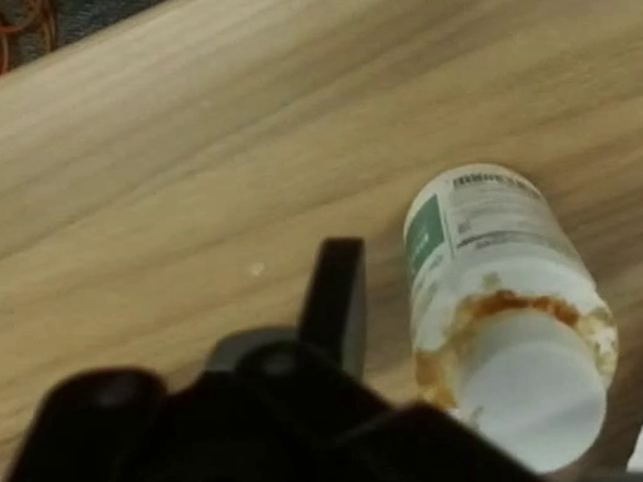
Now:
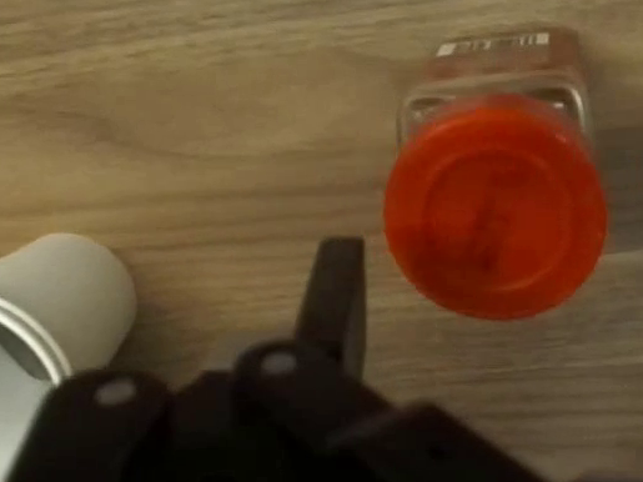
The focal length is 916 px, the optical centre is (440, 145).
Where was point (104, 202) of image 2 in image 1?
out of view
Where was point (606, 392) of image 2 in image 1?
out of view
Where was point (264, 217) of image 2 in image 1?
out of view
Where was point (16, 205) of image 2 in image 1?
out of view
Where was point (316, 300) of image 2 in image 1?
on the gripper
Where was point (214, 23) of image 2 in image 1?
out of view
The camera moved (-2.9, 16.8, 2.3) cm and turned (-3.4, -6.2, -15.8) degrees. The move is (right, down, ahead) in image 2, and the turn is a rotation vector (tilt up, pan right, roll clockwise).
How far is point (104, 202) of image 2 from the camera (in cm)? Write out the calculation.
Same point in image 1: out of view, so can't triangulate
Depth ~ 30.4 cm
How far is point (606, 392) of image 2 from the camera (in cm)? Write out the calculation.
Same point in image 1: out of view, so can't triangulate
Depth ~ 30.2 cm
